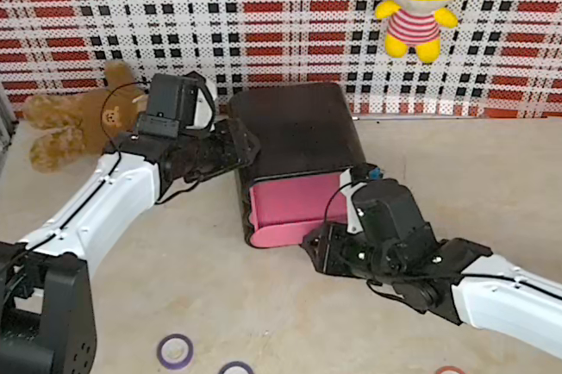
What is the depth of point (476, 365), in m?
0.927
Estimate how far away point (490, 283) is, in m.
0.597
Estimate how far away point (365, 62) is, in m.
1.208
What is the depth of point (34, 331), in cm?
54.3
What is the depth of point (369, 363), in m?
0.929
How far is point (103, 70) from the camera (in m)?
1.177
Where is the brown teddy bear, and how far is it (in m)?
(72, 127), 1.145 m
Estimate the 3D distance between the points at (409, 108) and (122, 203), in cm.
79.3
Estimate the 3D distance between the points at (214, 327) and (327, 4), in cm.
57.9
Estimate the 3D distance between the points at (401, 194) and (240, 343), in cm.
40.4
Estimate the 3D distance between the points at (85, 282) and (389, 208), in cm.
31.6
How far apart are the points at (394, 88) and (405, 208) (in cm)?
62.9
